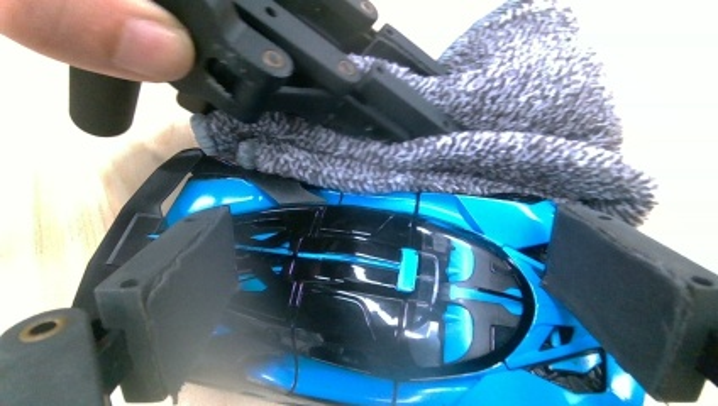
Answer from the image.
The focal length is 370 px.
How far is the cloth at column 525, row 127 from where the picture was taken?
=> 11.5 cm
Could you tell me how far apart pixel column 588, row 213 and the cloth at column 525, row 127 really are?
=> 4.5 cm
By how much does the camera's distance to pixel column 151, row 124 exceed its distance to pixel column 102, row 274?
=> 9.5 cm
